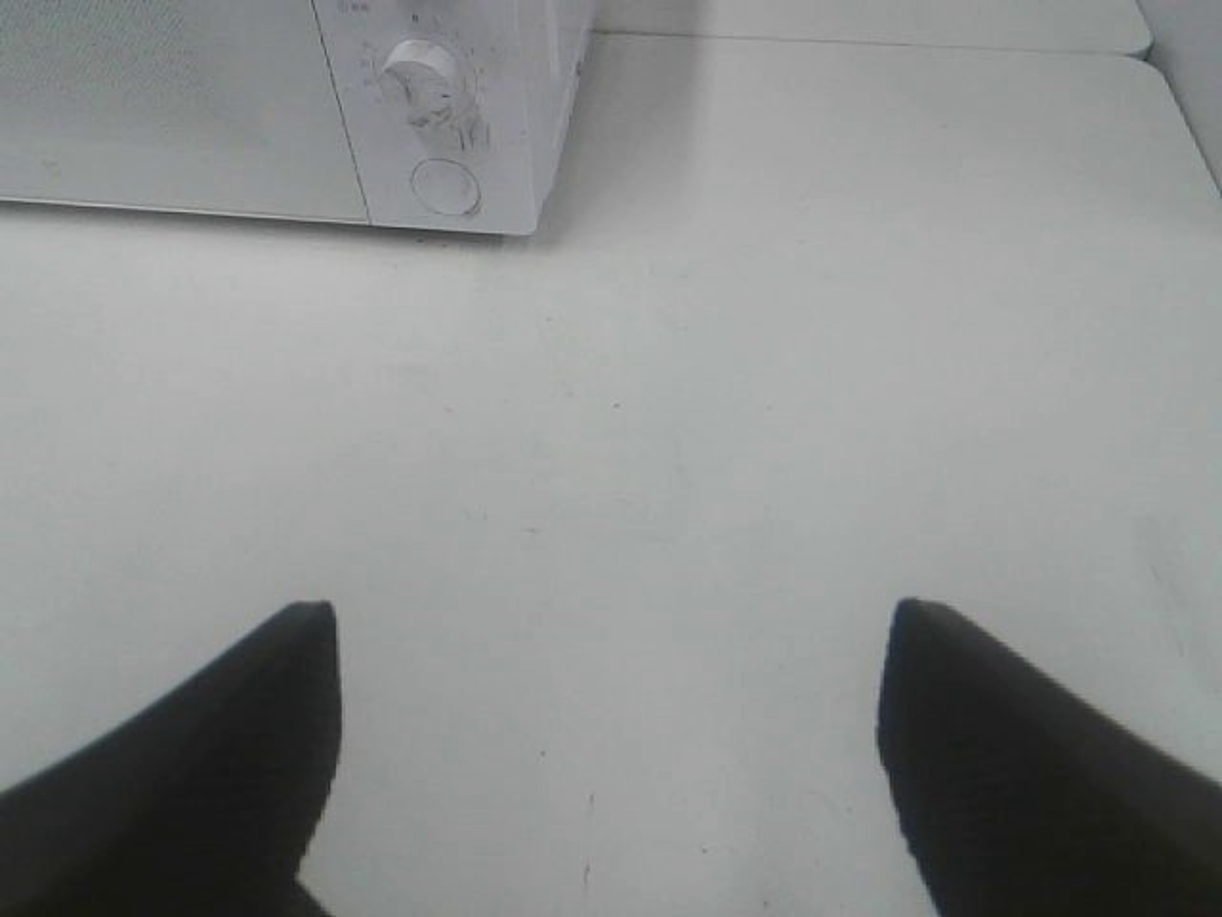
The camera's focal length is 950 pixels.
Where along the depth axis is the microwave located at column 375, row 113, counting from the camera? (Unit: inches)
About 19 in

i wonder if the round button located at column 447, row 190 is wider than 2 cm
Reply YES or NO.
YES

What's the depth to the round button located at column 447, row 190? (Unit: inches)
About 20 in

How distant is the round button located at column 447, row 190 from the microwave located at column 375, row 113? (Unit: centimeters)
About 5 cm

